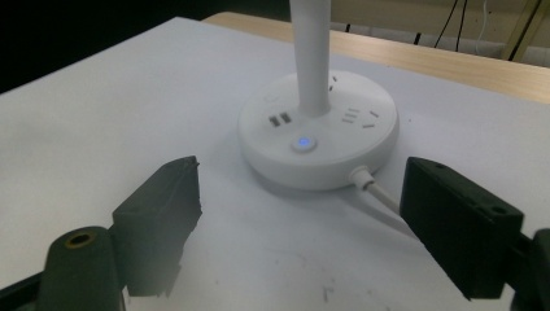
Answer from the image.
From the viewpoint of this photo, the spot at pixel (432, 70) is 313 millimeters away.
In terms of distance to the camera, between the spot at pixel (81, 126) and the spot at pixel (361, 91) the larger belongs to the spot at pixel (81, 126).
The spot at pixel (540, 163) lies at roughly 181 millimeters from the camera.
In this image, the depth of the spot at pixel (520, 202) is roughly 163 millimeters.
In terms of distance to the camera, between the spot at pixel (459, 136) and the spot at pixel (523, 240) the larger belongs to the spot at pixel (459, 136).
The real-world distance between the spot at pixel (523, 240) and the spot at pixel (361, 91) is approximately 163 millimeters.
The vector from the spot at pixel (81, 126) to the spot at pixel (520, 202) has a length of 370 millimeters.
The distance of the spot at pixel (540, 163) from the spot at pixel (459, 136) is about 47 millimeters.
